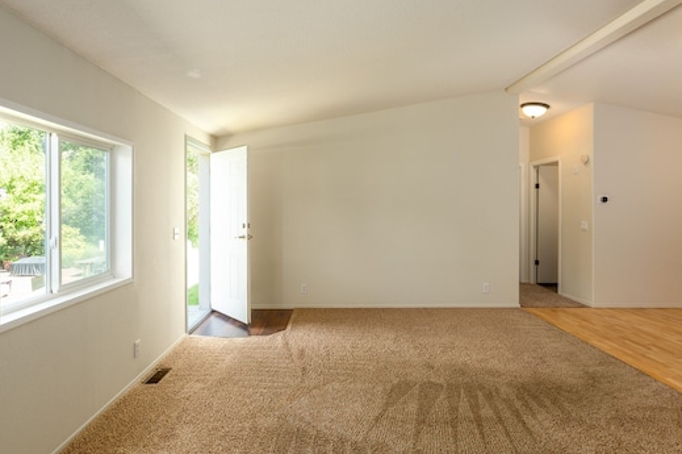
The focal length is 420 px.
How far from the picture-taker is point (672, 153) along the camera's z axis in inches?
221

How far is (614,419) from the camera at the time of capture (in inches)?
103

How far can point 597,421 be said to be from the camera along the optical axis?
2.58 meters

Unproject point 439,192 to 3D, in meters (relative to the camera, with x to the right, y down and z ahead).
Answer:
(1.30, -0.45, 5.61)

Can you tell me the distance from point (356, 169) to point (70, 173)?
3578 millimetres

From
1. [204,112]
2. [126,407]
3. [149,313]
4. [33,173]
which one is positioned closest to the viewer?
[33,173]

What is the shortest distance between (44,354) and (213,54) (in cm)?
201

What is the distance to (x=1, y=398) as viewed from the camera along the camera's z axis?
6.09 ft

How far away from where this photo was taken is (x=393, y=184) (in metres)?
5.61

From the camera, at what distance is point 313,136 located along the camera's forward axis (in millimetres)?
5605

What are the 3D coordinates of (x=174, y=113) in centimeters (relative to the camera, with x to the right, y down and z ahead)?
(-160, -109, 402)

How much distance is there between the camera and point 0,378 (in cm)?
186

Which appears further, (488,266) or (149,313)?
(488,266)

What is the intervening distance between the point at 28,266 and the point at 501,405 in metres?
2.94

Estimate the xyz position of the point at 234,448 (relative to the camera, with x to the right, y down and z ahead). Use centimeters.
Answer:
(-57, 119, 228)

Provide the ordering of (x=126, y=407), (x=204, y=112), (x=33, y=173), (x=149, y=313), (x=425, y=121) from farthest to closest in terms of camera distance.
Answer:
(x=425, y=121) → (x=204, y=112) → (x=149, y=313) → (x=126, y=407) → (x=33, y=173)

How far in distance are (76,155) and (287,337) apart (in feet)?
8.40

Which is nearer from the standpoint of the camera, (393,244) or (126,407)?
(126,407)

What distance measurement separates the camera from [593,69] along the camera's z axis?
4384 mm

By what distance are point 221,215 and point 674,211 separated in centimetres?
580

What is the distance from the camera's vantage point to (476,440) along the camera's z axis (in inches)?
93.1

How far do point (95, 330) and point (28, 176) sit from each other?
3.32 feet
